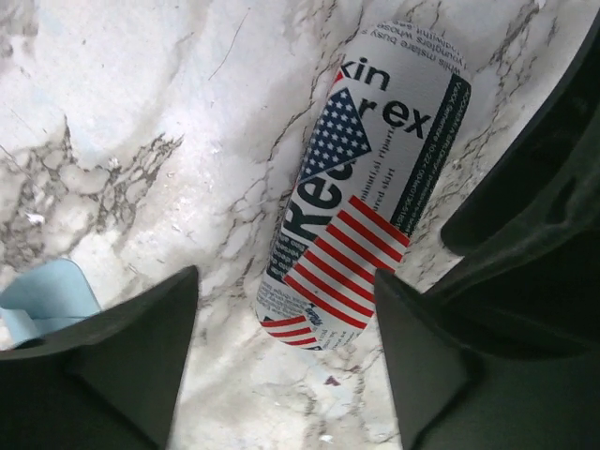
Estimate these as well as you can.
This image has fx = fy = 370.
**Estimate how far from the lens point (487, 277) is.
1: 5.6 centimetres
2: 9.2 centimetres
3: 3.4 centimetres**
2

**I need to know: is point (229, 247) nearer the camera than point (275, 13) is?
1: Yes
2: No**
2

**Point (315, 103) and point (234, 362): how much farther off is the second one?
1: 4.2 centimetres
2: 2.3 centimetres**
1

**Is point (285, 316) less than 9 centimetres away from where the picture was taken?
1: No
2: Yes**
1

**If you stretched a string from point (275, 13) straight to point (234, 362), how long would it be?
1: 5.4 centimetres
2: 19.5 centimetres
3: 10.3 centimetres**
2

